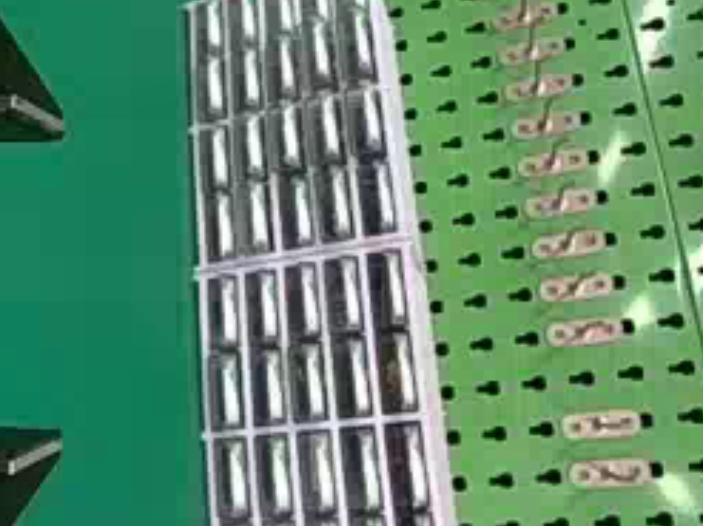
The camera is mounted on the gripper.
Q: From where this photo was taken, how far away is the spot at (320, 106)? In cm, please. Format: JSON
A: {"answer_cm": 62.0}
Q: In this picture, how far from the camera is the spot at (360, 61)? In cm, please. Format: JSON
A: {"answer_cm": 61.5}
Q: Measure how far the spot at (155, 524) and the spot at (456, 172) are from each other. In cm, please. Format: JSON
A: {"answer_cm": 50.9}
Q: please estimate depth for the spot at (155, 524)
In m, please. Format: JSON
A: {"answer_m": 0.484}
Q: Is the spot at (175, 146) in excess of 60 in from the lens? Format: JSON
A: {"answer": false}
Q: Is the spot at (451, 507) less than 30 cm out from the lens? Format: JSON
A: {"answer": false}
